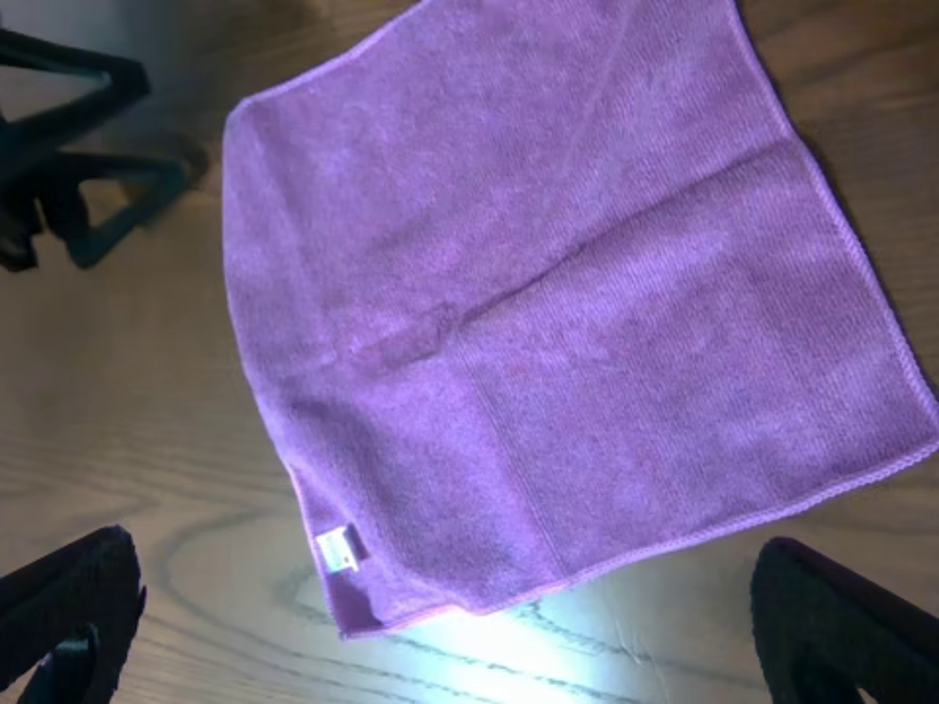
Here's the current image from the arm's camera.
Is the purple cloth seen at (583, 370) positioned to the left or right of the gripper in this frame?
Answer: Right.
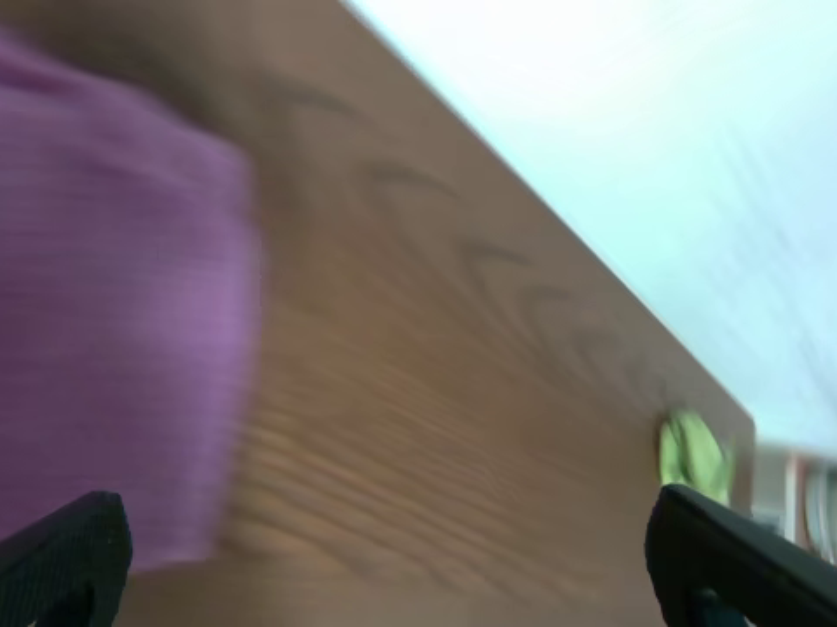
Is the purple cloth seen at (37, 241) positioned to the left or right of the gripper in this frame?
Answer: Left.
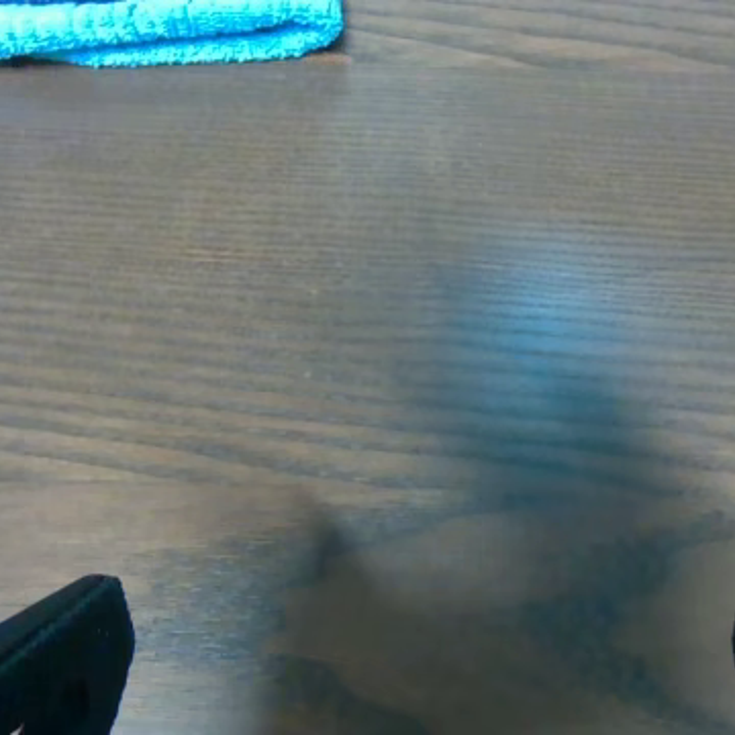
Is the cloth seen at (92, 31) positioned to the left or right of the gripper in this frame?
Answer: Left.
